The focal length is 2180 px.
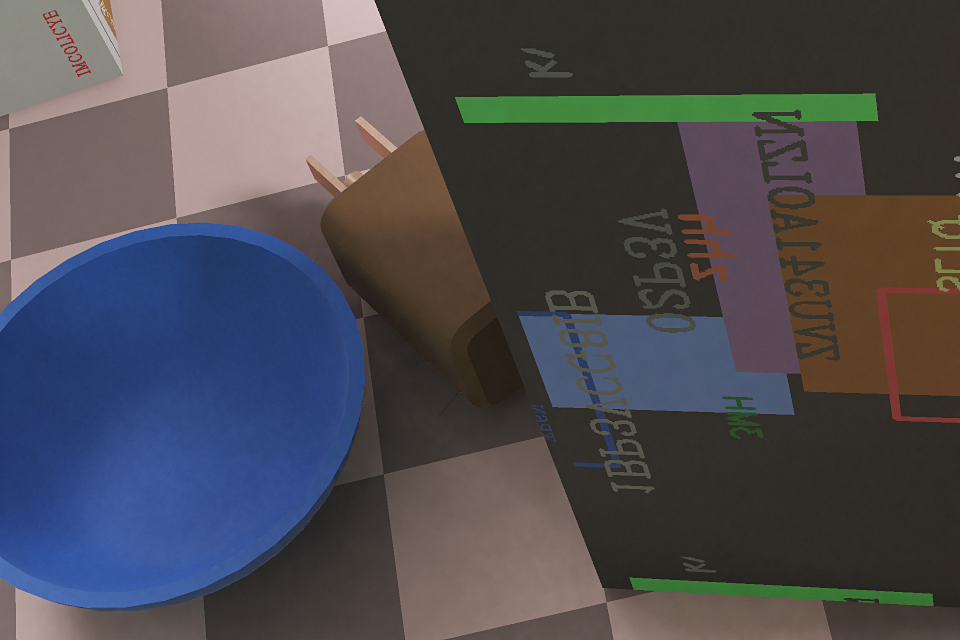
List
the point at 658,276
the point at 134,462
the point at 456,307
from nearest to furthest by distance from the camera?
1. the point at 658,276
2. the point at 456,307
3. the point at 134,462

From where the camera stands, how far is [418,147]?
41.5 cm

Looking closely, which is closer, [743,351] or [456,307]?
[743,351]

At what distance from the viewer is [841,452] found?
0.330 m

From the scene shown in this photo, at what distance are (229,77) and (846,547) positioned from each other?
7.38 inches

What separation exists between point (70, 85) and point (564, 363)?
0.197 metres

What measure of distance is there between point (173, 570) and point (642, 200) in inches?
6.06

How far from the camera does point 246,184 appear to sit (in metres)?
0.456

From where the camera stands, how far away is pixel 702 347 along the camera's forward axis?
1.022ft

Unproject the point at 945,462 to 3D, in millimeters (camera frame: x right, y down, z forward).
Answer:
(70, 21, 328)

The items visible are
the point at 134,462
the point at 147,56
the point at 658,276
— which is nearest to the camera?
the point at 658,276

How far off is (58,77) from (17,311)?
0.252ft

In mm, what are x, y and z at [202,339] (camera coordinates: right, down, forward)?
(-55, 4, 429)

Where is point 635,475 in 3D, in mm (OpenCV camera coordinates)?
(25, 25, 347)

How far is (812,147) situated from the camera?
268 millimetres

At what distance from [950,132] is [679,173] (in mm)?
35

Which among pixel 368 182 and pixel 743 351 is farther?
pixel 368 182

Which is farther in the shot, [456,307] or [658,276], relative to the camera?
[456,307]

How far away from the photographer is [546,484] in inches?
15.75

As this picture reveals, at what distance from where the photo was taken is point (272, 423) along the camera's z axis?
16.38 inches

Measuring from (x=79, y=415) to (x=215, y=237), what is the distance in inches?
1.76

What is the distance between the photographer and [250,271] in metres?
0.420

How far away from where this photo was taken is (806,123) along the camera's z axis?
0.867 ft
